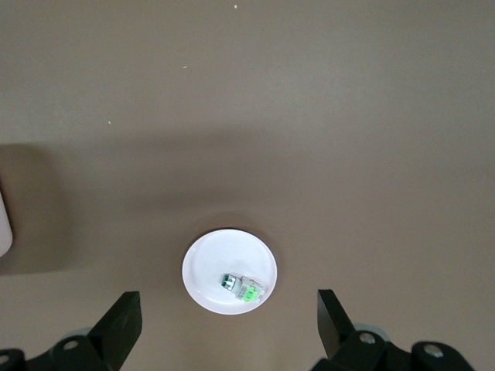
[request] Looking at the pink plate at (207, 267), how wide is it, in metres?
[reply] I'd say 0.187 m.
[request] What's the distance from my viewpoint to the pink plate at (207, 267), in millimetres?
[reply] About 591 mm.
